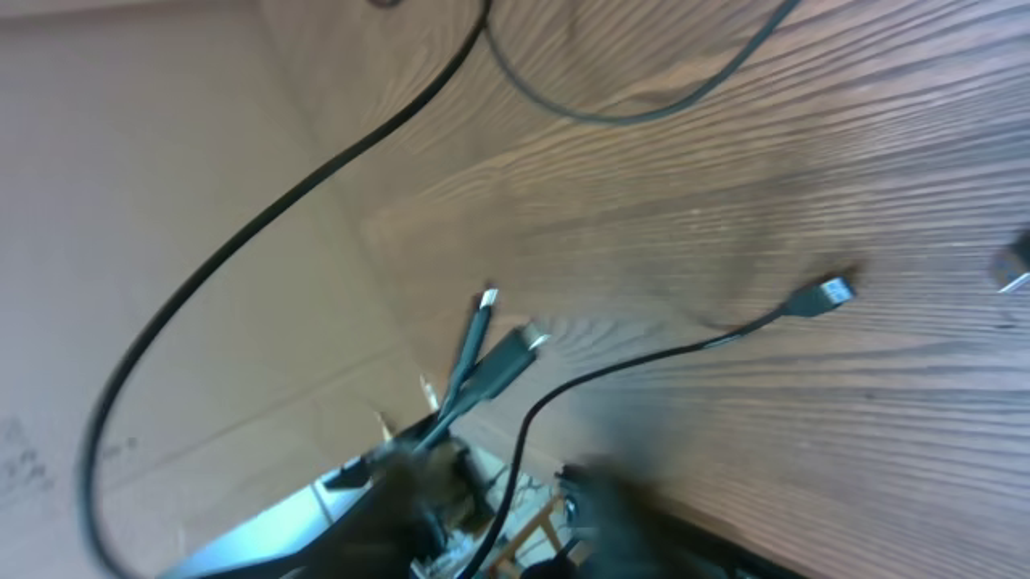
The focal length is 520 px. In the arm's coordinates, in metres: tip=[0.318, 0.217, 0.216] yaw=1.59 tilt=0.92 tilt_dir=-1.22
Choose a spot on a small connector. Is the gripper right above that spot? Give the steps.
Small connector: at (821, 298)
Going straight down, the gripper lands at: (961, 146)
Error right in the picture ≈ -0.020 m
Error up in the picture ≈ -0.092 m
Picture right, in the arm's axes = (cos(yaw), sin(yaw)) = (cos(1.59), sin(1.59)) = (-0.019, 1.000)
Picture up, in the arm's axes = (-sin(yaw), cos(yaw)) = (-1.000, -0.019)
Move = error right × picture right + error up × picture up = -0.020 × (-0.019, 1.000) + (-0.092) × (-1.000, -0.019) = (0.092, -0.018) m
Goal = tip + move = (0.318, 0.217) + (0.092, -0.018) = (0.410, 0.199) m
Distance to move = √(0.092² + (-0.018)²) = 0.094 m
Lined up (within 0.02 m)? 0.094 ≥ 0.02, so no
